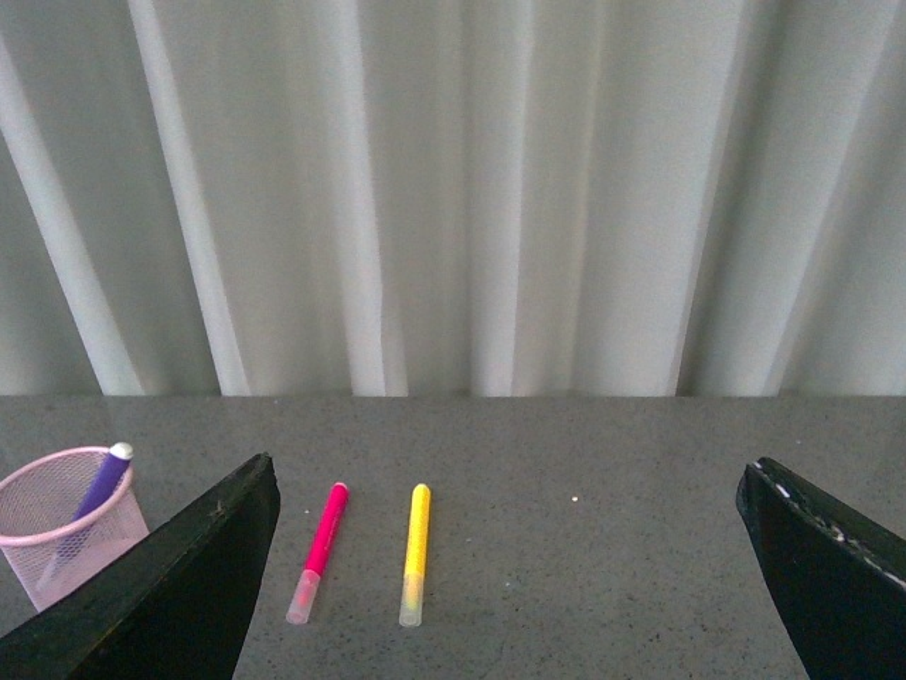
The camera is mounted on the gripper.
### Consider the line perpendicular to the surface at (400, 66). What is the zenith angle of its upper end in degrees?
88

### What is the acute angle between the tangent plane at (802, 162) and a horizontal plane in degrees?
86

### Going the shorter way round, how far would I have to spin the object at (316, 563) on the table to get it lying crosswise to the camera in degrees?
85

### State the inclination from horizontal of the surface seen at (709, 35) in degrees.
87

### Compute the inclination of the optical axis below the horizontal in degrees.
27

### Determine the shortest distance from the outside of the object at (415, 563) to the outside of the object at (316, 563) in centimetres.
6

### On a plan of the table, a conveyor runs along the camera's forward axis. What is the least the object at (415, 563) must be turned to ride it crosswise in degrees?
88

